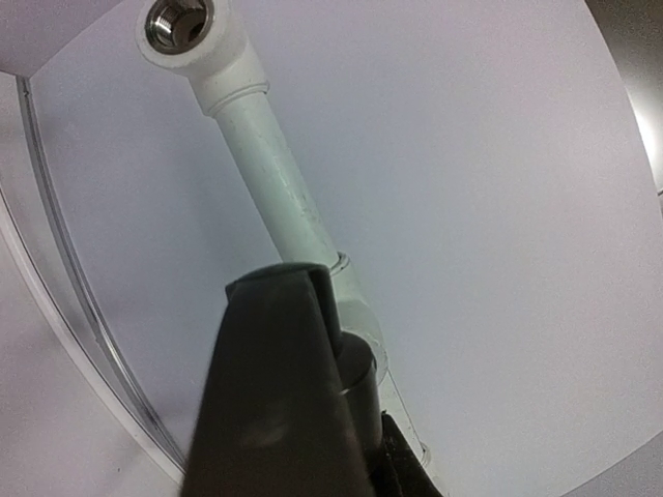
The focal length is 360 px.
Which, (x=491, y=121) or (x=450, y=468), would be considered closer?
(x=491, y=121)

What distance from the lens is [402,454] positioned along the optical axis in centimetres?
7.0

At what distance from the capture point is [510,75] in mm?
411

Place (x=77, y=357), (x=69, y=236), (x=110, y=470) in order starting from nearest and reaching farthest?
(x=110, y=470) < (x=77, y=357) < (x=69, y=236)

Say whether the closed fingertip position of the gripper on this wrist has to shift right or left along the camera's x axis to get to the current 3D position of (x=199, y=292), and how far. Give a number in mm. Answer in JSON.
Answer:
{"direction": "left", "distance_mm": 180}

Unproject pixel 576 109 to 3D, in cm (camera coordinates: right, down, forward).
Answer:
(37.4, -20.7, 41.0)

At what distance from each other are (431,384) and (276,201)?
0.448 metres

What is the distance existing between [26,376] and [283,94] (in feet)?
1.569

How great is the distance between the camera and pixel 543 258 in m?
0.448

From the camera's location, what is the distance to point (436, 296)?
46.7cm

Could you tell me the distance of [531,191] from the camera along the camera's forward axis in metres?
0.435

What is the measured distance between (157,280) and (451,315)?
42.4 centimetres

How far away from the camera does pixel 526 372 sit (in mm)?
477

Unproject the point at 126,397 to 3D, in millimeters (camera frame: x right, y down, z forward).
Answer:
(-295, 222, 449)

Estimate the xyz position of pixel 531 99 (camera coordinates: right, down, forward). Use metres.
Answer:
(0.293, -0.210, 0.414)

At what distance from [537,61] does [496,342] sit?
417mm

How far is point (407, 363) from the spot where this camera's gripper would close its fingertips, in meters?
0.424

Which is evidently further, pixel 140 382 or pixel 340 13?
pixel 140 382

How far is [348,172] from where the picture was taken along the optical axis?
1.468ft

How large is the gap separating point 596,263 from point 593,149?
6.87 inches

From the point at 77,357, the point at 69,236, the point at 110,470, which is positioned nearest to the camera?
the point at 110,470

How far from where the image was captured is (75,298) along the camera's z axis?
1.426 feet

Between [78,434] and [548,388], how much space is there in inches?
27.35

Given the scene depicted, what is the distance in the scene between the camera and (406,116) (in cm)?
43.1

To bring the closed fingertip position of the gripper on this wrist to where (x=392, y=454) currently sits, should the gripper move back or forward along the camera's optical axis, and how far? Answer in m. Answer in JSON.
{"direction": "back", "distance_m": 0.023}

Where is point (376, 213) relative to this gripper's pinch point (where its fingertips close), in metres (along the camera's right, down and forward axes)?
(0.065, -0.097, 0.360)
